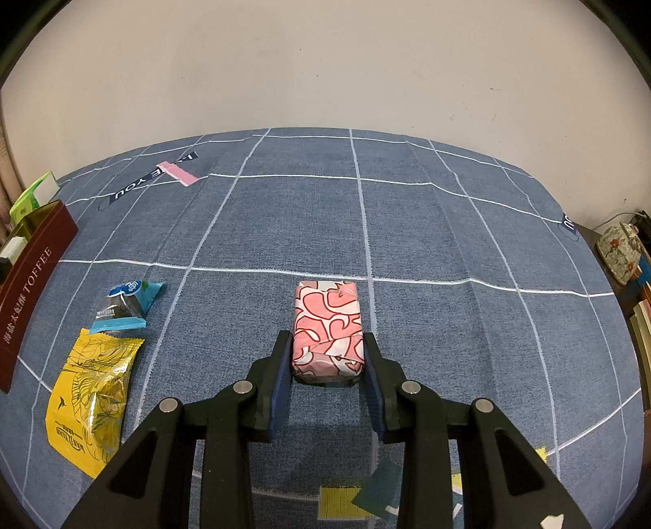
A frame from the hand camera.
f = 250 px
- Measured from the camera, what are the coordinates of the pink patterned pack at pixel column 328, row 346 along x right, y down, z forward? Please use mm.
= 2, 30, 106
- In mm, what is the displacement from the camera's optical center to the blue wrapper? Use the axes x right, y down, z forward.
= -118, 16, 116
